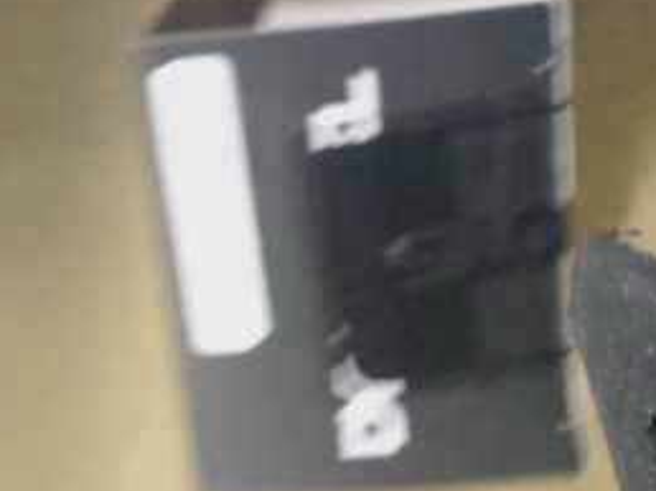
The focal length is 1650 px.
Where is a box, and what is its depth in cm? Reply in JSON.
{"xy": [359, 105], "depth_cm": 18.6}
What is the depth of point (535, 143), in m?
0.18
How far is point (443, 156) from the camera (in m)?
0.19
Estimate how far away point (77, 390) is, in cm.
26.0
